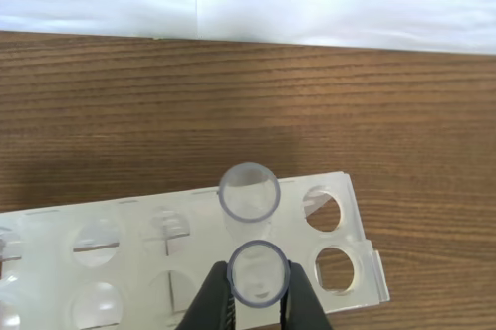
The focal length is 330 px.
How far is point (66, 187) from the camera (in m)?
0.211
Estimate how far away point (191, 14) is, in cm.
24.0
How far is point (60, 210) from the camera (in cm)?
12.0
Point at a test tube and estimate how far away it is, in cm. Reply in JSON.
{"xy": [249, 185], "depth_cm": 13.0}
